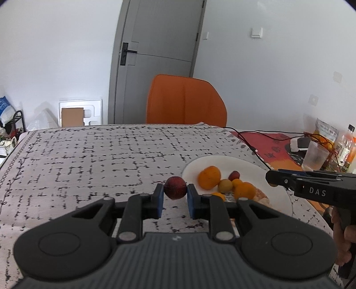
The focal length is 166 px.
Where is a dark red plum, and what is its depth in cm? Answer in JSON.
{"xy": [175, 187], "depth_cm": 13.6}
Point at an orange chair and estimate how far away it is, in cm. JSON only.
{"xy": [183, 103], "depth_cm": 84.4}
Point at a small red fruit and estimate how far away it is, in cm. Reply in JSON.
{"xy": [234, 175], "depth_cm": 30.3}
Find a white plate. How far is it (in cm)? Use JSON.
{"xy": [279, 193], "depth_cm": 26.1}
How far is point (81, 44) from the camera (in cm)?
113.1
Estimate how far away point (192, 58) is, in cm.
162.8
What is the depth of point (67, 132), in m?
0.393
